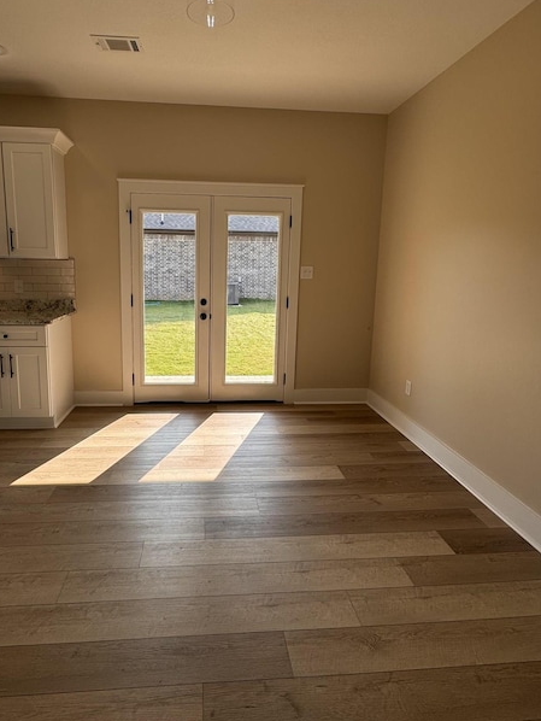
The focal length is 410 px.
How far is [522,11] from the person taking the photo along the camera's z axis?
7.32ft

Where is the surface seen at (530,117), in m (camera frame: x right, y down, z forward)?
(1.38, -1.31, 2.25)

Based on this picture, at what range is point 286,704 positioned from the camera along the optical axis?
4.83 ft

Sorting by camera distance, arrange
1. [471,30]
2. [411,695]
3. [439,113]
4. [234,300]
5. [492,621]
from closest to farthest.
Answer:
[411,695] < [492,621] < [471,30] < [439,113] < [234,300]

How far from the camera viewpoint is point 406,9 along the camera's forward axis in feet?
7.19

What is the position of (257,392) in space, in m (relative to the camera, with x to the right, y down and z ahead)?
(-0.16, 0.30, 4.26)

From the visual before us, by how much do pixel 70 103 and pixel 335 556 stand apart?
3997mm

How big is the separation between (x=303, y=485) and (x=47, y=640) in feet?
5.26

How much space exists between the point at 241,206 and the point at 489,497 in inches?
116

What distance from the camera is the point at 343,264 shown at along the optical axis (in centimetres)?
410

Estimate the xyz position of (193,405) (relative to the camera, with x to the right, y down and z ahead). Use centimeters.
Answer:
(-78, 43, 409)

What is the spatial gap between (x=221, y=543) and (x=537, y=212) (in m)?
2.37

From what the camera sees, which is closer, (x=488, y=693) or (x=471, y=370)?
(x=488, y=693)

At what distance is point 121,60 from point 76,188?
1218mm

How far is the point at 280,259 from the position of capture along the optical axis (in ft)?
13.0

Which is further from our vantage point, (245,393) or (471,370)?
(245,393)

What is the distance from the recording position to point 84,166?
136 inches

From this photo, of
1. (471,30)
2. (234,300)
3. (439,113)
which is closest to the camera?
(471,30)

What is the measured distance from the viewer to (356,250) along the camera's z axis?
13.4 ft

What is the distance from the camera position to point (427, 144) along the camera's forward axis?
322cm

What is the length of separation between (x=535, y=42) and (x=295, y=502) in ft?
9.31

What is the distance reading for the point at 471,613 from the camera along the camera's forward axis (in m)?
1.91

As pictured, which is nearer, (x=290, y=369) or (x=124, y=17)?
(x=124, y=17)
